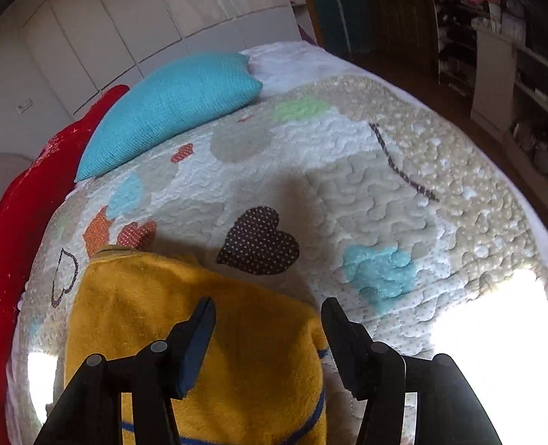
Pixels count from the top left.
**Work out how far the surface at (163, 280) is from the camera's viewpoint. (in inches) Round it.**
6

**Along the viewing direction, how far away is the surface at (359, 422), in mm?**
97

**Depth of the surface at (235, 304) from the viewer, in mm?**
128

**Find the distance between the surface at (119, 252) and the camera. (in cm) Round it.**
17

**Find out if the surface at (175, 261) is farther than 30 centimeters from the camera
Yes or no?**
no

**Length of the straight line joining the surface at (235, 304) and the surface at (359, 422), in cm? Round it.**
11

